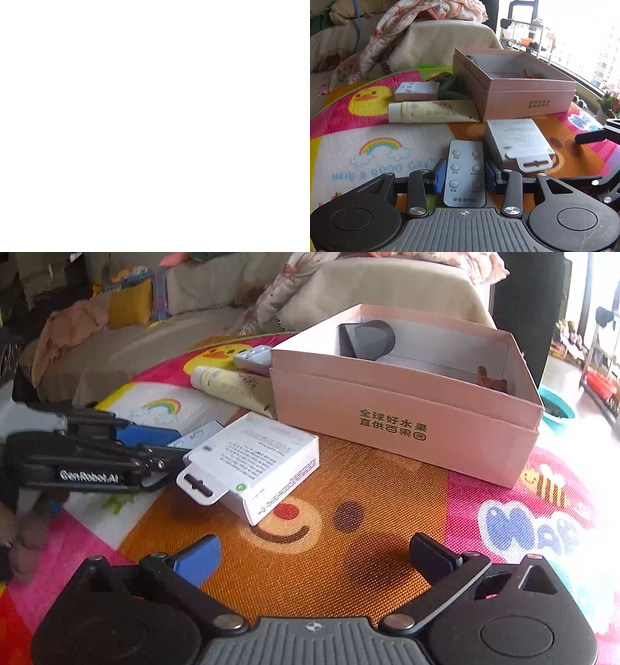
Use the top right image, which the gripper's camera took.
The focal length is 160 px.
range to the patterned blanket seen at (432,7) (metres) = 0.363
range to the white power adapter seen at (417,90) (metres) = 0.266
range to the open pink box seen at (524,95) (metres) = 0.225
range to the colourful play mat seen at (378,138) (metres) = 0.189
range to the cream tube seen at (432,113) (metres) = 0.219
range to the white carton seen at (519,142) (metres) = 0.171
